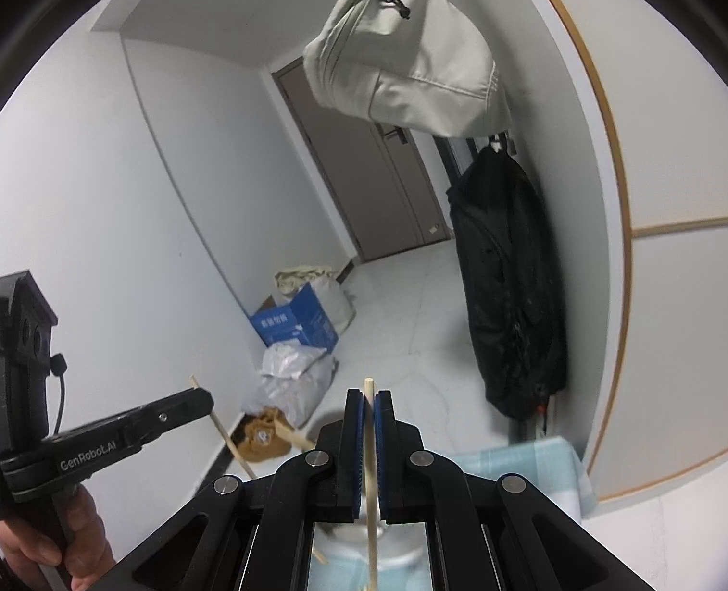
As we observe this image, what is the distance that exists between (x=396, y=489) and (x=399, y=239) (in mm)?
2609

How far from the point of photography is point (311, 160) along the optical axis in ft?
7.772

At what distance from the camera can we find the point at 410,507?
2.47 inches

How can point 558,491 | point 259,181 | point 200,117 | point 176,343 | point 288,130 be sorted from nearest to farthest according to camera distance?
1. point 558,491
2. point 176,343
3. point 200,117
4. point 259,181
5. point 288,130

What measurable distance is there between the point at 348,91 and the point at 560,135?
22.1 cm

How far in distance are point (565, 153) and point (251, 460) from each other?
1.333 meters

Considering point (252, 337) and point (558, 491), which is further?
point (252, 337)

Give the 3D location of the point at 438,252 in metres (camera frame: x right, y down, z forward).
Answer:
(0.583, -0.345, 2.279)

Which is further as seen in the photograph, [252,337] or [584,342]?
[252,337]

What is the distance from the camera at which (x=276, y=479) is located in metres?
0.067

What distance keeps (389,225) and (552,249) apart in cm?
226.0

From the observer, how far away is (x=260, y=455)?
1019 millimetres

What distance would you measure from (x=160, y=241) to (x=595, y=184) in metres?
1.423

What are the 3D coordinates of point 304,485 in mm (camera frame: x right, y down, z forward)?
(-16, 50, 66)

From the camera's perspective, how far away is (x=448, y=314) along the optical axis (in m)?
1.458

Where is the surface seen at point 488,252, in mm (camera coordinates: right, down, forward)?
(155, -57, 348)

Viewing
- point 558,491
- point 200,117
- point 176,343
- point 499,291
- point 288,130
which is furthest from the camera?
point 288,130

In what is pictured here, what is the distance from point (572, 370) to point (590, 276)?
0.704 feet

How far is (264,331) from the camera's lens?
4.842ft

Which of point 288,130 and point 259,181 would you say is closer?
point 259,181

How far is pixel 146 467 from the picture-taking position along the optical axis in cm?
74.7

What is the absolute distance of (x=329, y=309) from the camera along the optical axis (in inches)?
65.68

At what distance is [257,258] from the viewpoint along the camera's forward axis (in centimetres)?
165.7
